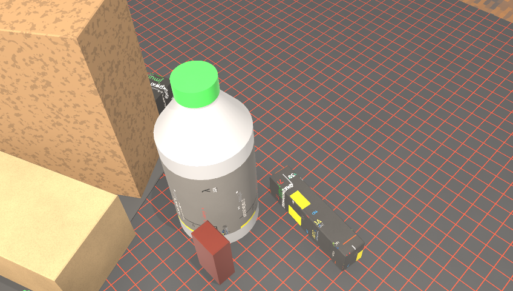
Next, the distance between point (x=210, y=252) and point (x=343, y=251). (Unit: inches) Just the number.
3.9

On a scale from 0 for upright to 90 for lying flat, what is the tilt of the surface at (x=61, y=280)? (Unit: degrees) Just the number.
0

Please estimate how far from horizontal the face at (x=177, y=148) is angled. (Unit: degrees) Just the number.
55

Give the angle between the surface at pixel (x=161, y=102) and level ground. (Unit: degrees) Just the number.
90

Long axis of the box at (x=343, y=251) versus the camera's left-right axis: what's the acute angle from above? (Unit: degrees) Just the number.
54

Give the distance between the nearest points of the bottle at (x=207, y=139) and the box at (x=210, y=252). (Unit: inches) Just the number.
0.2

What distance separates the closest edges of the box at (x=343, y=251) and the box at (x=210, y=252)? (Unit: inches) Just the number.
2.6

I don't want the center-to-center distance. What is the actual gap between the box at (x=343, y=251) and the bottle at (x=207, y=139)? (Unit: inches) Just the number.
0.5

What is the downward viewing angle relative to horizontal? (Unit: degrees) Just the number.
50

